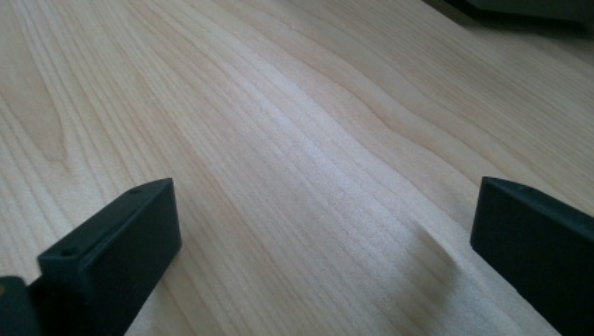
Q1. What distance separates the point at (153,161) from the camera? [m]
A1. about 0.150 metres

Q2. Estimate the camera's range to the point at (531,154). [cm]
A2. about 17.6 centimetres

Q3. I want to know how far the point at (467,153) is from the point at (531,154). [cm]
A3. about 4.1 centimetres

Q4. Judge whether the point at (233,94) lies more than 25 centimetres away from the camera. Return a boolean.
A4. false

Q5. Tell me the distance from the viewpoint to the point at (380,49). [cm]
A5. about 21.0 centimetres

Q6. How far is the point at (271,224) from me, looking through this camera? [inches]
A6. about 5.4 inches

